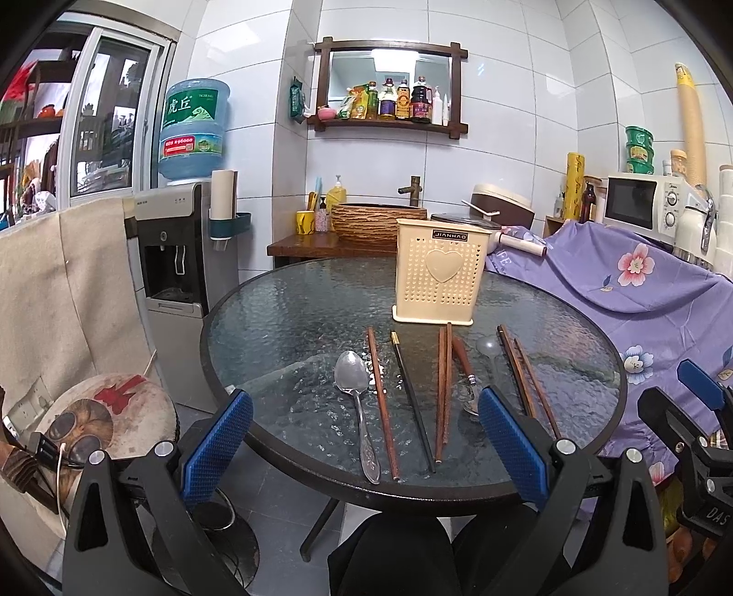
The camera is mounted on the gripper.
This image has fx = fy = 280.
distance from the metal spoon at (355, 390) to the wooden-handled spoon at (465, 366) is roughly 13.6 cm
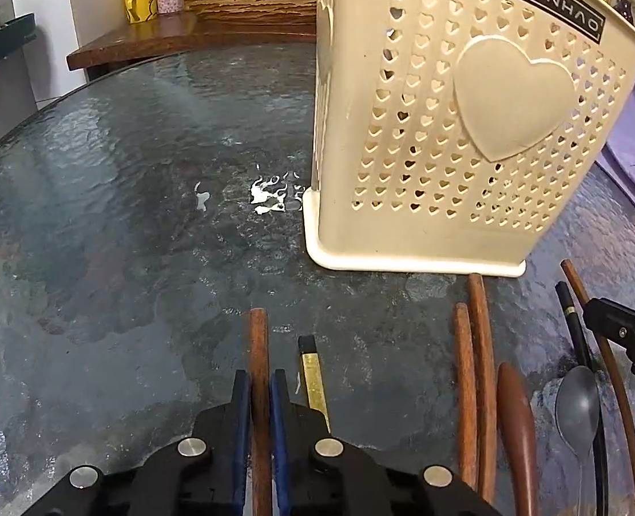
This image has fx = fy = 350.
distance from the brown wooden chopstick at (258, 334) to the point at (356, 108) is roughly 9.3 cm
